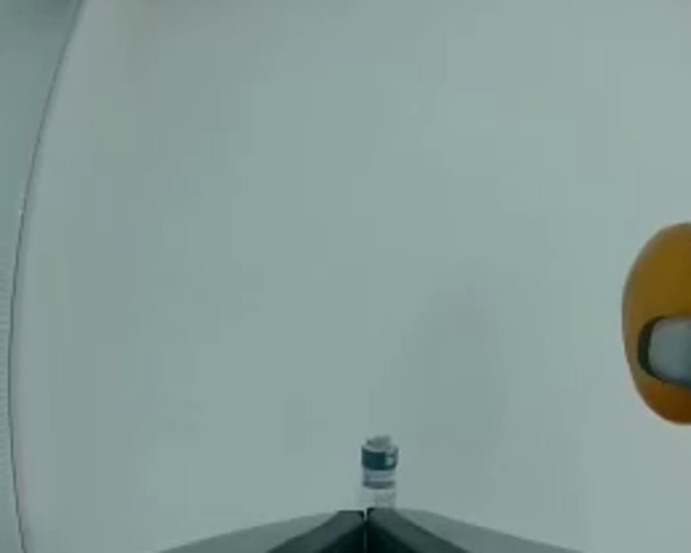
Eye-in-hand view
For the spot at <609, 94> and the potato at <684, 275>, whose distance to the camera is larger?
The spot at <609, 94>
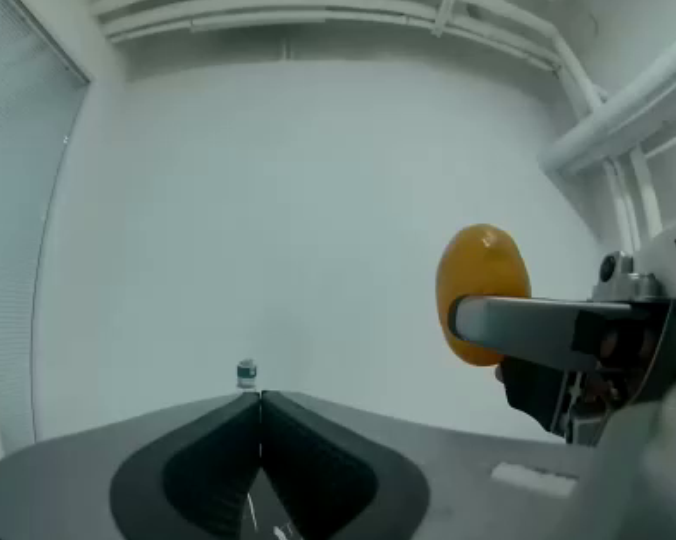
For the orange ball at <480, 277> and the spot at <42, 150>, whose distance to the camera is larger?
The spot at <42, 150>
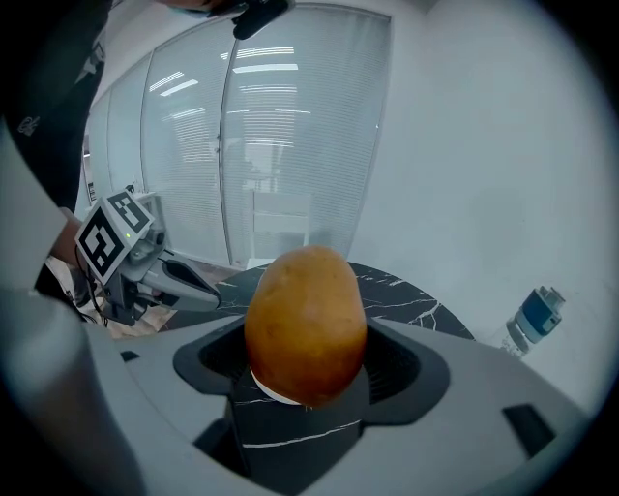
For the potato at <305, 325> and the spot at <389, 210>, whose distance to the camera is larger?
The spot at <389, 210>
